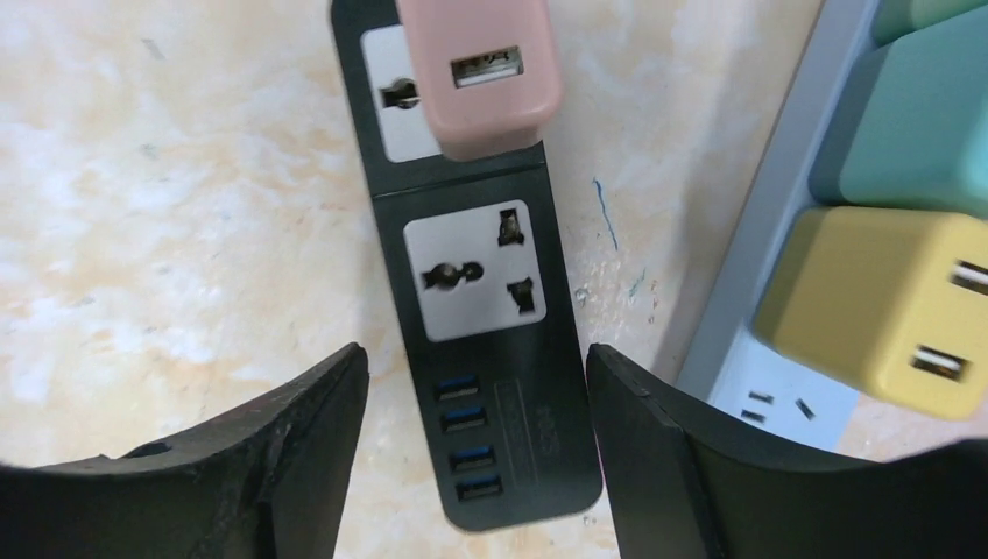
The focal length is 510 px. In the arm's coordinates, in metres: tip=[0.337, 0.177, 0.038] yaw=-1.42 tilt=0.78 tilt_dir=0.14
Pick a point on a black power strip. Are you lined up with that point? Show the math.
Black power strip: at (499, 379)
Going straight down, the gripper lands at: (480, 352)
Offset right in the picture ~ 0.005 m
Offset up in the picture ~ -0.006 m
Picture right, in the arm's axes = (cos(yaw), sin(yaw)) = (cos(-1.42), sin(-1.42)) = (0.150, -0.989)
Picture up, in the arm's axes = (-sin(yaw), cos(yaw)) = (0.989, 0.150)
Move = offset right * picture right + offset up * picture up = 0.005 * (0.150, -0.989) + (-0.006) * (0.989, 0.150) = (-0.005, -0.006) m
Goal = tip + move = (0.337, 0.177) + (-0.005, -0.006) = (0.332, 0.171) m
Distance to move = sqrt((-0.005)**2 + (-0.006)**2) = 0.008 m
Lined up (within 0.02 m)? 0.008 < 0.02, so yes
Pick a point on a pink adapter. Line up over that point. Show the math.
Pink adapter: at (481, 46)
Going straight down, the gripper lands at: (480, 352)
Offset right in the picture ~ 0.000 m
Offset up in the picture ~ 0.067 m
Picture right, in the arm's axes = (cos(yaw), sin(yaw)) = (cos(-1.42), sin(-1.42)) = (0.150, -0.989)
Picture up, in the arm's axes = (-sin(yaw), cos(yaw)) = (0.989, 0.150)
Move = offset right * picture right + offset up * picture up = 0.000 * (0.150, -0.989) + 0.067 * (0.989, 0.150) = (0.066, 0.010) m
Goal = tip + move = (0.337, 0.177) + (0.066, 0.010) = (0.403, 0.187) m
Distance to move = sqrt(0.066**2 + 0.010**2) = 0.067 m
Already lined up (within 0.02 m)? 0.067 >= 0.02, so no
